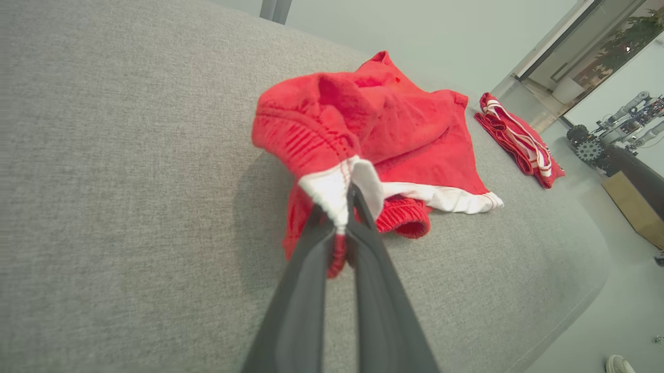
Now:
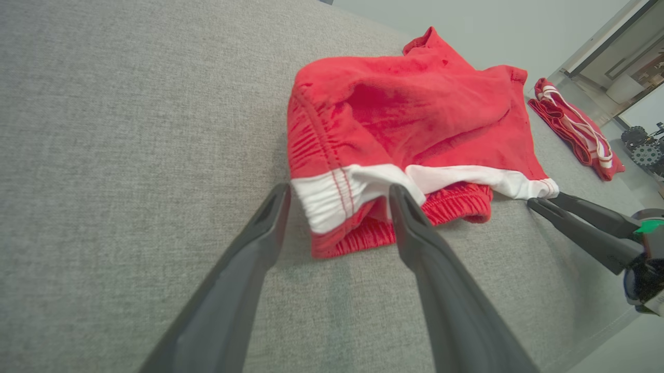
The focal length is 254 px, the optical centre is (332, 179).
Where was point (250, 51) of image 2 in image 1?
[179, 84]
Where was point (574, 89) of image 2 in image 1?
[523, 93]
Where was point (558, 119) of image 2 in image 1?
[502, 132]
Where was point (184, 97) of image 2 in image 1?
[96, 146]
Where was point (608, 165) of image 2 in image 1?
[547, 173]
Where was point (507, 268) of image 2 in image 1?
[448, 294]
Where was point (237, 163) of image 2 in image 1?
[155, 219]
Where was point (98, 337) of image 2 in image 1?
out of view
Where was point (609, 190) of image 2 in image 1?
[550, 197]
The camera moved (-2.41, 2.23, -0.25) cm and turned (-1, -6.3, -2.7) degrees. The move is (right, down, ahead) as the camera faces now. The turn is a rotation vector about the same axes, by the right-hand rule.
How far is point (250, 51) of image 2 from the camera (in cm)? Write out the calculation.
Same point in image 1: (179, 84)
Lens distortion: small
Without the rotation = (179, 84) rotated by (1, 6.3, 2.7) degrees = (218, 78)
Parallax in x = 218 - 250 = -32 px
Pixels from centre = 218 - 332 = -114 px
Depth = (focal length * move right - pixels from centre * move ahead) / parallax = (254 * (-2.41) - (-114) * (-0.25)) / (-32) = (-612.14 - 28.5) / (-32) = -640.64 / (-32) = 20.0 cm
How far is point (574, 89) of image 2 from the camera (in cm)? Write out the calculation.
Same point in image 1: (523, 93)
Lens distortion: too large to triangulate
Depth: about 297.7 cm
